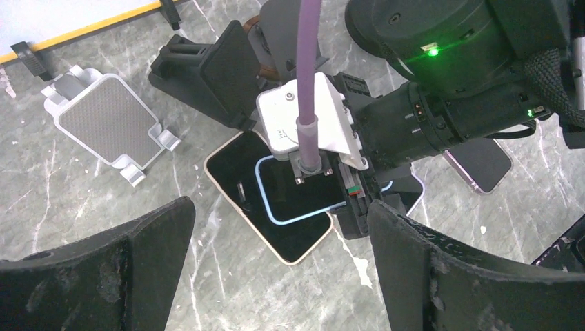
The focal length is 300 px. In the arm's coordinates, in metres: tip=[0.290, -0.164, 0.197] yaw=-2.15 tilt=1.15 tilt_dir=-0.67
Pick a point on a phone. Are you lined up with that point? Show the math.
Phone: pixel (480, 161)
Where the gripper would land if it went straight down: (253, 224)
Gap right in the image ≈ 0.297 m
Gap up in the image ≈ 0.088 m
Image right, in the arm's axes = (cos(yaw), sin(yaw)) = (cos(-2.15), sin(-2.15)) = (-0.547, -0.837)
Image up, in the arm's axes = (-sin(yaw), cos(yaw)) = (0.837, -0.547)
Move = gap right × image right + gap up × image up = 0.297 × (-0.547, -0.837) + 0.088 × (0.837, -0.547) = (-0.089, -0.297) m
Target = tip + move = (0.290, -0.164) + (-0.089, -0.297) = (0.201, -0.461) m
Length of the move = √((-0.089)² + (-0.297)²) = 0.310 m
Lined up (within 0.02 m)? 0.310 ≥ 0.02, so no
